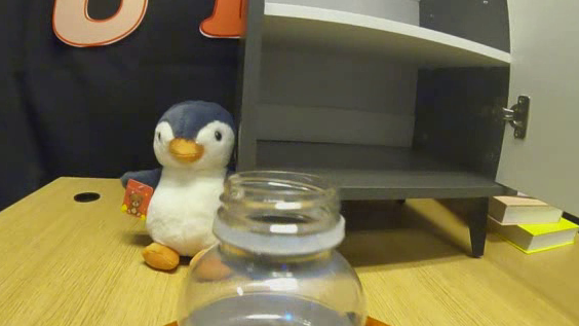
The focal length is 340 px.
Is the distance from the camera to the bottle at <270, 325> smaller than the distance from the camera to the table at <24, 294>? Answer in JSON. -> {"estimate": true}
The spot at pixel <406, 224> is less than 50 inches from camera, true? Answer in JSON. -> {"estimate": true}
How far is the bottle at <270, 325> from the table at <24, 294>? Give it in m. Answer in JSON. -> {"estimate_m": 0.367}
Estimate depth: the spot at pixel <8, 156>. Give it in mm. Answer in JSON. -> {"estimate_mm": 685}
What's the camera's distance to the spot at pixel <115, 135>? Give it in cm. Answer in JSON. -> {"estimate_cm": 74.0}
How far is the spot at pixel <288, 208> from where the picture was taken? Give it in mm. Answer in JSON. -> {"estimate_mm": 92}
